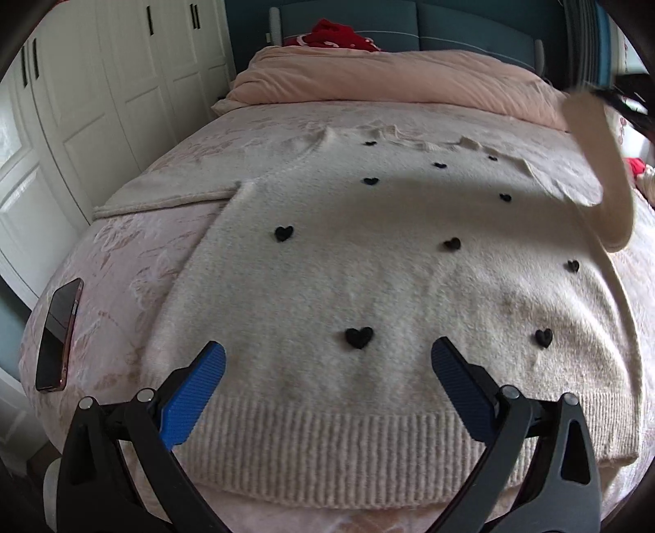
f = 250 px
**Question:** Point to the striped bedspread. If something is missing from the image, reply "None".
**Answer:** None

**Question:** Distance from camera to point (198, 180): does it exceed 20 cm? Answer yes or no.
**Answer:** Yes.

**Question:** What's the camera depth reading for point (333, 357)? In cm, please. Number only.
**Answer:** 17.1

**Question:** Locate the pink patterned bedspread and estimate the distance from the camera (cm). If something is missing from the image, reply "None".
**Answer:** (123, 263), 26.3 cm

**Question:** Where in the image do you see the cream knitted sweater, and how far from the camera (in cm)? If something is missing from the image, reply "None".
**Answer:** (369, 287), 20.9 cm

